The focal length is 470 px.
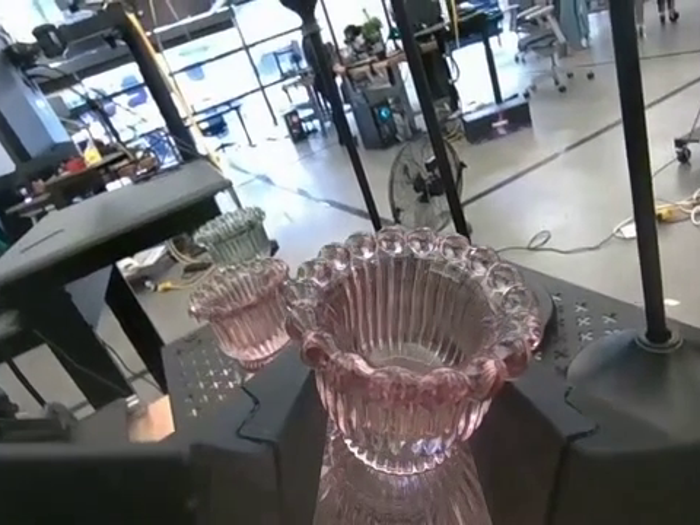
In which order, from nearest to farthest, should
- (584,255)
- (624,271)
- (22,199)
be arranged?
(624,271) < (584,255) < (22,199)

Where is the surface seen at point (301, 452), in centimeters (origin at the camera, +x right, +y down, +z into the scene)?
(-0.7, 2.8, 6.9)

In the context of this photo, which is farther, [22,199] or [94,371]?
[22,199]

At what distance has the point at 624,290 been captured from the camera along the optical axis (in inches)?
69.04

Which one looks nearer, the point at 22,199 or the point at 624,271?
the point at 624,271

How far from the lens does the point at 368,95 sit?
16.236 ft

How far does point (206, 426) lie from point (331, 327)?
1.06 inches

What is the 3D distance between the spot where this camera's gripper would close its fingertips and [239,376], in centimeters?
19.4

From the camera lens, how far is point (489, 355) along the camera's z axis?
0.243 ft

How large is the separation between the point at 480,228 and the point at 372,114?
2.660 metres

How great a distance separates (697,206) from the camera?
2065mm

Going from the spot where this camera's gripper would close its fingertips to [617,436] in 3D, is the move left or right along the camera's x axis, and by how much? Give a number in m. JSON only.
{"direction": "right", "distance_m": 0.023}

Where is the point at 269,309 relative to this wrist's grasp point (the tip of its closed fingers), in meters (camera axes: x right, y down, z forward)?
(-0.040, -0.002, 0.064)

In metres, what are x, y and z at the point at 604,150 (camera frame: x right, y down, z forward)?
(1.612, -0.707, 2.980)

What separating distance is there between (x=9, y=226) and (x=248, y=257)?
4.260 m

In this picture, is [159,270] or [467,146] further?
[467,146]

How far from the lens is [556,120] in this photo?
385.6 centimetres

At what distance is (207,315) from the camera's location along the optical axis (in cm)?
17.0

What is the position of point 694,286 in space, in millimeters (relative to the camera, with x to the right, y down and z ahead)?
(1211, 84, 1644)

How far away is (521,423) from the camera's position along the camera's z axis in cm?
7.2

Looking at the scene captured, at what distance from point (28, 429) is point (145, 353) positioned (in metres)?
1.105

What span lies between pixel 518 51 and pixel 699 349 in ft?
18.978

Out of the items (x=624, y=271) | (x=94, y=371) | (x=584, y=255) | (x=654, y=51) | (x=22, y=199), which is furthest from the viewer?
(x=654, y=51)

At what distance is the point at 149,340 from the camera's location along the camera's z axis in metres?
1.379

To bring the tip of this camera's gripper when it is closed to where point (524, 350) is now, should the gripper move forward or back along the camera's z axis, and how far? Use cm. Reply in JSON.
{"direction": "back", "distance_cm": 3.7}

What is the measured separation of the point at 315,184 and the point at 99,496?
4.597 m

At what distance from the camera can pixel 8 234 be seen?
3.691 m
